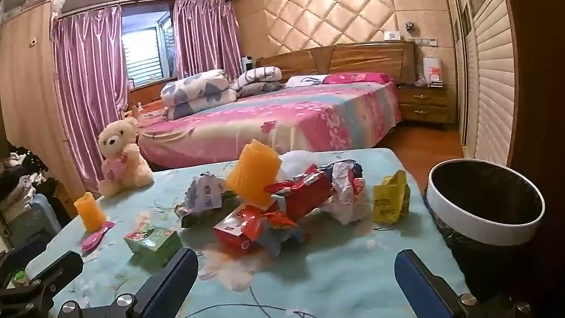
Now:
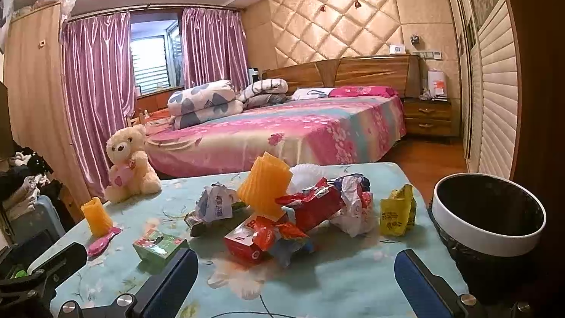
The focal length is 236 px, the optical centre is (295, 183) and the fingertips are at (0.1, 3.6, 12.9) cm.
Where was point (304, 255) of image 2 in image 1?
[294, 245]
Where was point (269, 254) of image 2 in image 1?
[259, 244]
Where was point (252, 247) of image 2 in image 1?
[241, 237]
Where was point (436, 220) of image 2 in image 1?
[432, 208]
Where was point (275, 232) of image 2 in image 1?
[264, 221]
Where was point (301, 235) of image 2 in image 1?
[290, 223]
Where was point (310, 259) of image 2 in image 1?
[300, 248]
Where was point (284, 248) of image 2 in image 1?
[274, 238]
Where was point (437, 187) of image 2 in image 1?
[431, 173]
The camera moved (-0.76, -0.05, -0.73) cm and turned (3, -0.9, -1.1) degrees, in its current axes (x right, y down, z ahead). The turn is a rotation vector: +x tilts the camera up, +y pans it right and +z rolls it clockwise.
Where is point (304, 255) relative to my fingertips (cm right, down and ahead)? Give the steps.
Same point in image 1: (294, 245)
Lens distortion: small
With the camera's turn undone = (294, 245) rotated by (-3, 0.9, 1.1) degrees = (296, 258)
Disparity in x = 296 − 304 = -8 px, too small to triangulate
Depth by eye ≈ 24.6 cm
Right of the camera ≈ 0.9 cm
Down from the camera ≈ 7.7 cm
From the fingertips = (right, down, depth) − fingertips = (0.9, 7.7, 24.6) − (0.1, 3.6, 12.9) = (0.8, 4.1, 11.7) cm
If I closed now, would that point be between the fingertips? no
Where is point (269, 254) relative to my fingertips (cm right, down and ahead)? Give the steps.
Same point in image 1: (259, 244)
Lens distortion: small
With the camera's turn undone = (259, 244) rotated by (-3, 0.9, 1.1) degrees = (261, 257)
Disparity in x = 261 − 269 = -8 px, too small to triangulate
Depth by eye ≈ 25.5 cm
Right of the camera ≈ -2.9 cm
Down from the camera ≈ 7.9 cm
From the fingertips = (right, down, depth) − fingertips = (-2.9, 7.9, 25.5) − (0.1, 3.6, 12.9) = (-3.0, 4.3, 12.6) cm
If I closed now, would that point be between the fingertips? no
